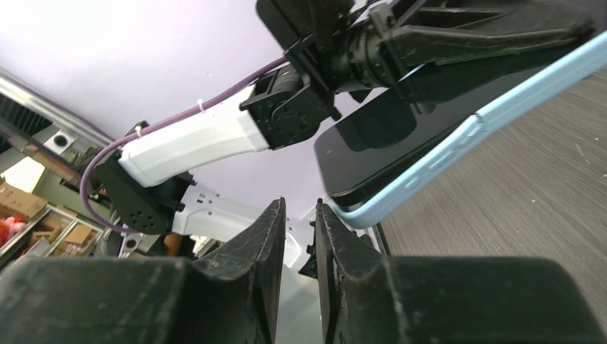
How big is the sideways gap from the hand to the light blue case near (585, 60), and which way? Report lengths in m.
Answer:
right 0.110
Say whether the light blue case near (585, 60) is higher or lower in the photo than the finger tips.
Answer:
higher
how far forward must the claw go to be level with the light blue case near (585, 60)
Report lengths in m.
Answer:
0.026
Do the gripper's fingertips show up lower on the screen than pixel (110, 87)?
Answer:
yes
